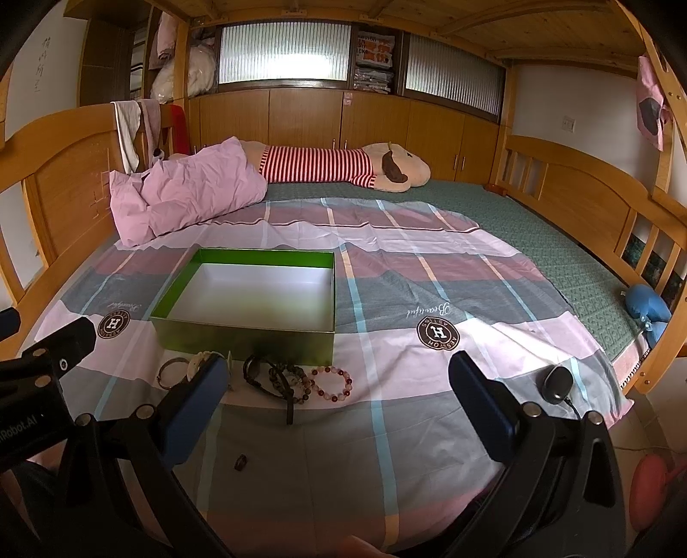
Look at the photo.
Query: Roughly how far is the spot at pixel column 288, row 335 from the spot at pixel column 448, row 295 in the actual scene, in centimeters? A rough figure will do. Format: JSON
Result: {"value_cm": 36}
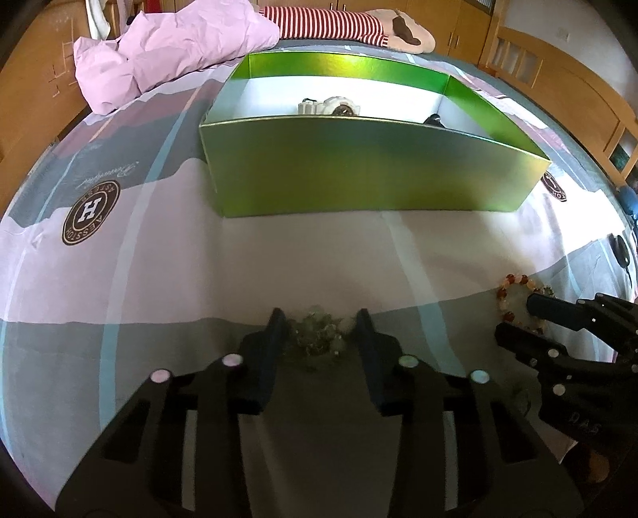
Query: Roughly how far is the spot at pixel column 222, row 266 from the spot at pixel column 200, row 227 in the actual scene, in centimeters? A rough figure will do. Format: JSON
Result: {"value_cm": 4}
